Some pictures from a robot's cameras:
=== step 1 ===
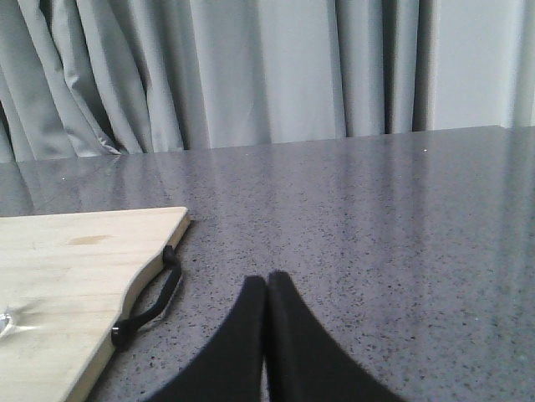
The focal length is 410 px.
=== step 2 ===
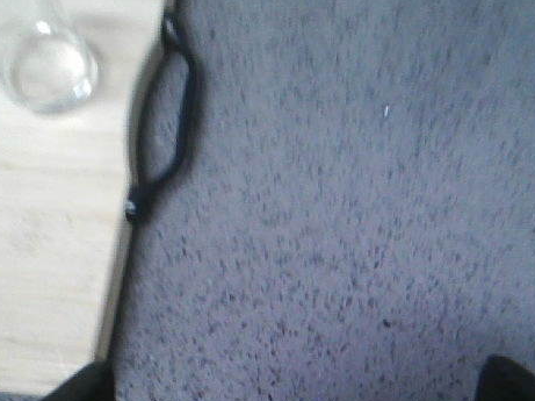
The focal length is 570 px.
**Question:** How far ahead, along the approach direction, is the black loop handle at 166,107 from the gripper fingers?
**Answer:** Approx. 20.7 centimeters.

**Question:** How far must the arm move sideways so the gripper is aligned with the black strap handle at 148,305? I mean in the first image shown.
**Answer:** 8.6 centimeters to the left.

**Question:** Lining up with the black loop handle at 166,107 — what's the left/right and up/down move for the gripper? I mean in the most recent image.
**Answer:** 6.9 centimeters to the left, then 3.4 centimeters up.

